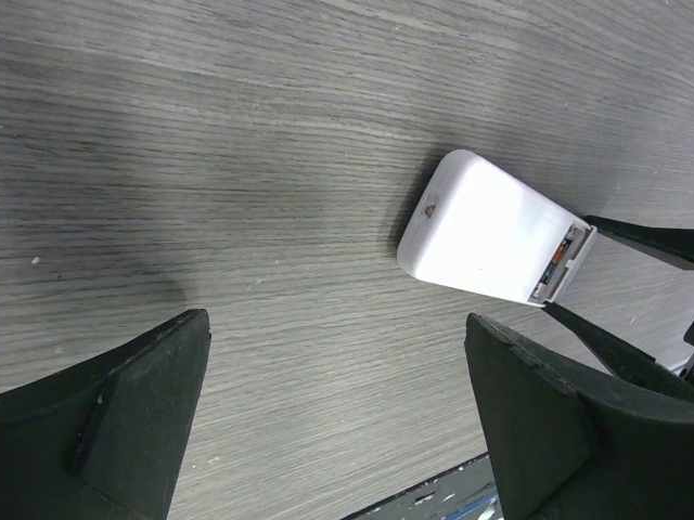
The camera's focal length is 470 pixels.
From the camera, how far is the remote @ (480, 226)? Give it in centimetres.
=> 19.7 cm
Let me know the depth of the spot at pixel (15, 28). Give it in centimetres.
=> 10.0 cm
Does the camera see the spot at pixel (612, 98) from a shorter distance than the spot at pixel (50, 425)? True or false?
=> false
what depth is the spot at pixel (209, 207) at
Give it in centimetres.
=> 14.4 cm
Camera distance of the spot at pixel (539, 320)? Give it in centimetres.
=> 31.2 cm
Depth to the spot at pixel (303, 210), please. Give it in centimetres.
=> 16.4 cm
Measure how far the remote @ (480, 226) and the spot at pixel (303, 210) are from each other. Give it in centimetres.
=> 7.9 cm
